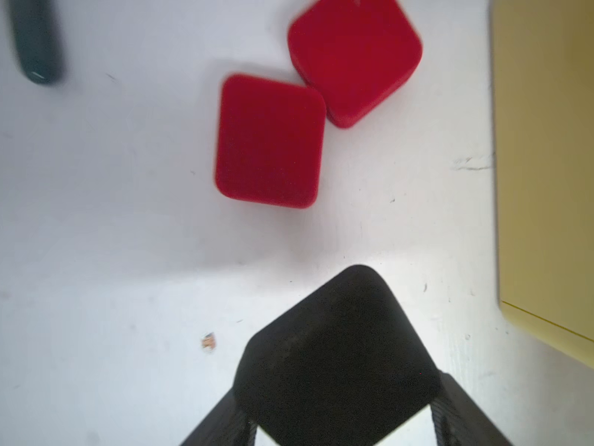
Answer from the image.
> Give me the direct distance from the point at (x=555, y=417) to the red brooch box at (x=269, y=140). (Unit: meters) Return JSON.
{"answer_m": 0.277}
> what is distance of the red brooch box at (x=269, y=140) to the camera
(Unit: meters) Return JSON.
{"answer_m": 0.138}
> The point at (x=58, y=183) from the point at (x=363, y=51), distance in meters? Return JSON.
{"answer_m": 0.190}
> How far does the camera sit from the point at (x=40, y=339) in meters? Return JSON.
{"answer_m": 0.174}
